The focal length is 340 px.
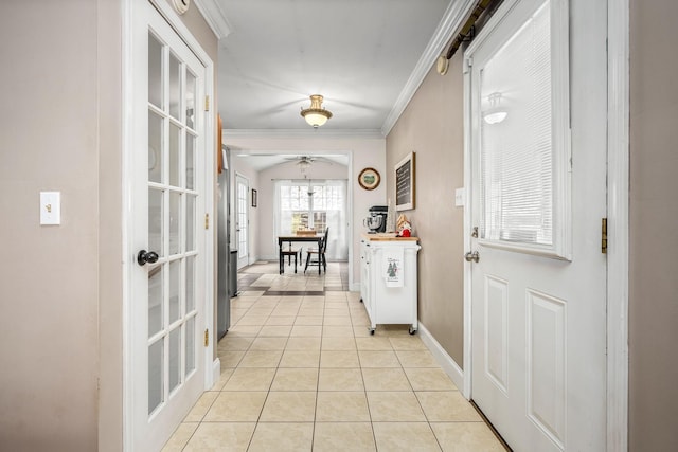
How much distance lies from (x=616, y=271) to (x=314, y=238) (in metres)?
5.99

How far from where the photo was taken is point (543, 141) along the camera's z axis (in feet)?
4.21

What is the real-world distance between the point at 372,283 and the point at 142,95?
236 cm

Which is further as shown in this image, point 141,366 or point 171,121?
point 171,121

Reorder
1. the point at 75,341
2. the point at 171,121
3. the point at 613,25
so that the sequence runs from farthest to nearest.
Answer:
the point at 171,121 > the point at 75,341 > the point at 613,25

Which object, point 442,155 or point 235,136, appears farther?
point 235,136

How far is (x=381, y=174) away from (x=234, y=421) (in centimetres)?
396

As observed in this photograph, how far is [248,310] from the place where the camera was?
397 cm

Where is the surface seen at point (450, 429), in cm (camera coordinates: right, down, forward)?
(57, 104, 171)

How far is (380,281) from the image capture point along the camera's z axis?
3.14 m

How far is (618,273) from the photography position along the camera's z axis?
958 mm

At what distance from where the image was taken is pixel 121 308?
50.2 inches

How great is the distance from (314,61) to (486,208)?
6.47ft

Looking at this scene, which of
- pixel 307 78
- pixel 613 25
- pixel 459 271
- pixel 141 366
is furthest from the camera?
pixel 307 78

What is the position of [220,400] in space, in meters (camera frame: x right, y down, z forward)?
(-0.69, 1.03, 1.97)

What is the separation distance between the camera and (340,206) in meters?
8.80

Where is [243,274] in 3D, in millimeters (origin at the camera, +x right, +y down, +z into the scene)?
(-1895, 963, 6652)

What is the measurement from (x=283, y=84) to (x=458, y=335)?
276cm

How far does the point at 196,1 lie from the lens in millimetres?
1904

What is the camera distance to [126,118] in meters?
1.28

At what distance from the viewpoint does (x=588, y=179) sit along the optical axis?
107 centimetres

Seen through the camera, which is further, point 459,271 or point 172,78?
point 459,271

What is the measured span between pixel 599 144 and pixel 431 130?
5.93 feet
